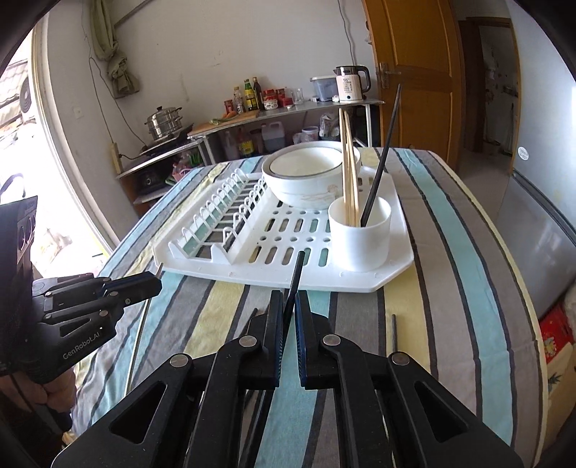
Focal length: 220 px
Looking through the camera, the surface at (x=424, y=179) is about 37.2 centimeters away.
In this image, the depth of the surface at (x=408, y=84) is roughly 101.8 centimeters.
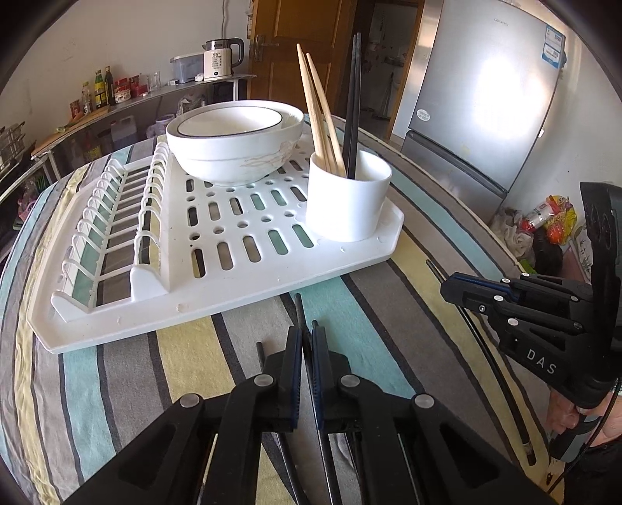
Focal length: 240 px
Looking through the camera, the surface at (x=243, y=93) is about 108.2 centimeters away.
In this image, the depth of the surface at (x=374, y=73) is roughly 244.6 centimeters.
